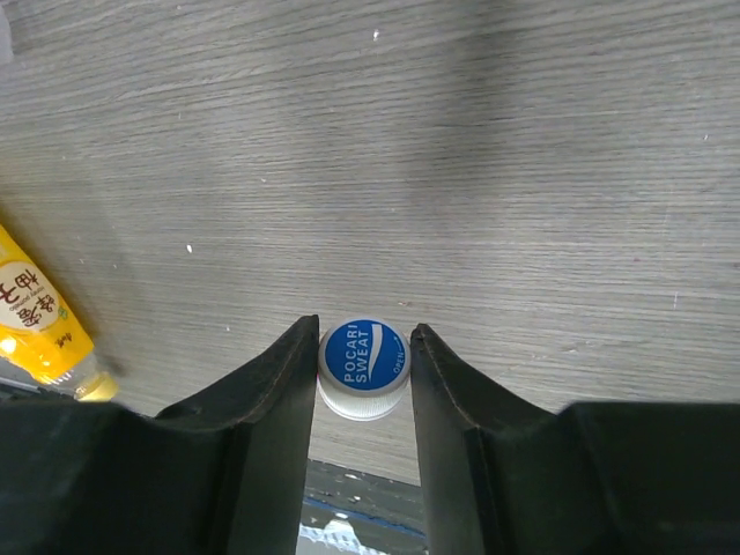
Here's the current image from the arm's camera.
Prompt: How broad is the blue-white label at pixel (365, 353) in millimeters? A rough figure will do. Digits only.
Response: 24

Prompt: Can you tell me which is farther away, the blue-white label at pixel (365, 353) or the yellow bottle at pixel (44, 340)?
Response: yellow bottle

